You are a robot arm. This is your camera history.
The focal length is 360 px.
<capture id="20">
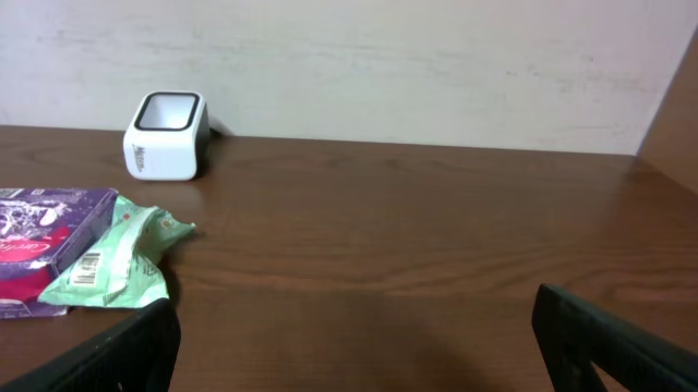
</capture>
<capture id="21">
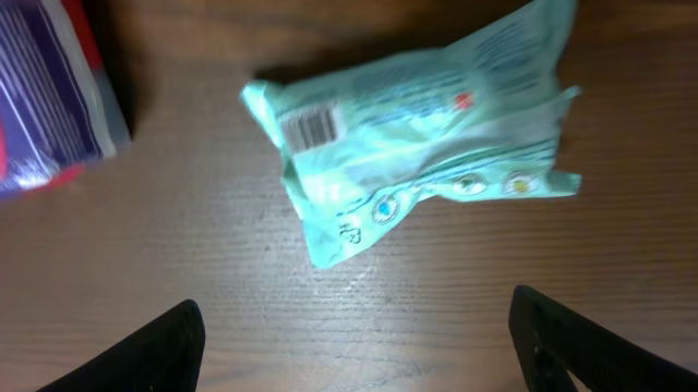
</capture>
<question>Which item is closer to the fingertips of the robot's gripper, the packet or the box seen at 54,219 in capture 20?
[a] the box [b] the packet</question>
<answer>b</answer>
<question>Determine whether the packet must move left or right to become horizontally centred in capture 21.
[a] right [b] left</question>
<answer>a</answer>
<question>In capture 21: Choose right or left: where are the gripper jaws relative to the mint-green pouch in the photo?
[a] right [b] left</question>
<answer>b</answer>
